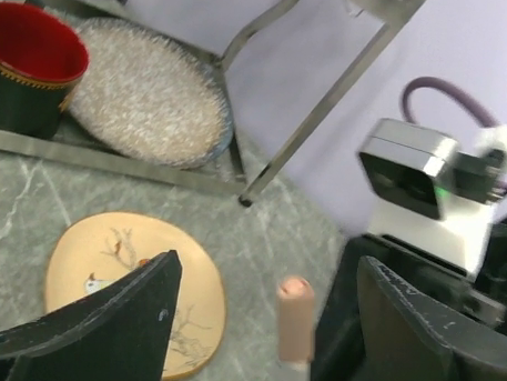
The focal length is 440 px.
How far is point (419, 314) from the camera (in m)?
0.09
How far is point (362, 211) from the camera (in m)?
0.84
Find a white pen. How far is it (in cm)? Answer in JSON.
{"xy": [295, 296], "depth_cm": 14.2}
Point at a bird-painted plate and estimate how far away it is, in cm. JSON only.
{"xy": [105, 246], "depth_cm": 48.6}
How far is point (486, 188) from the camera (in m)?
0.18
